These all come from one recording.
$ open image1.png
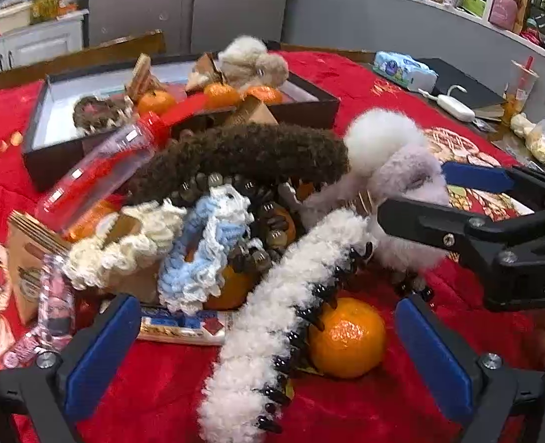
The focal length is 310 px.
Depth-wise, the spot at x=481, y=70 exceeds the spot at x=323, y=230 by 531 mm.
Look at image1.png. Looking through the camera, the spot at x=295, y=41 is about 1362 mm away.
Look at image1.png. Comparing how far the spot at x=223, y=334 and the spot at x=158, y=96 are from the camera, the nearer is the spot at x=223, y=334.
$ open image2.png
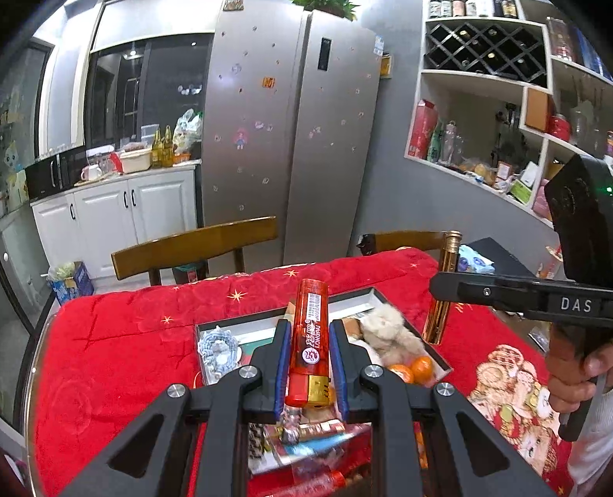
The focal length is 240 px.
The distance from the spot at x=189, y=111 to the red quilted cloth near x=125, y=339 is 1596 mm.
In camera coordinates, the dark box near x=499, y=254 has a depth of 675 mm.
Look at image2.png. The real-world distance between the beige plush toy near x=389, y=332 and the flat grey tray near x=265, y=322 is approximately 193 mm.
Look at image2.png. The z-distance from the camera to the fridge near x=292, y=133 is 1113 mm.
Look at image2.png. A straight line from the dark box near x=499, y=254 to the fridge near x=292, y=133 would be 1082 mm long.
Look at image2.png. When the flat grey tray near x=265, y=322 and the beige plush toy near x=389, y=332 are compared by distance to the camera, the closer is the beige plush toy.
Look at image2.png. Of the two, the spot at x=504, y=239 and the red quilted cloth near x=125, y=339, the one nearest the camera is the red quilted cloth near x=125, y=339.
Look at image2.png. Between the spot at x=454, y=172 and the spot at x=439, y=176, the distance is 91 mm.
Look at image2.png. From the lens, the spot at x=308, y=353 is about 105 mm away.
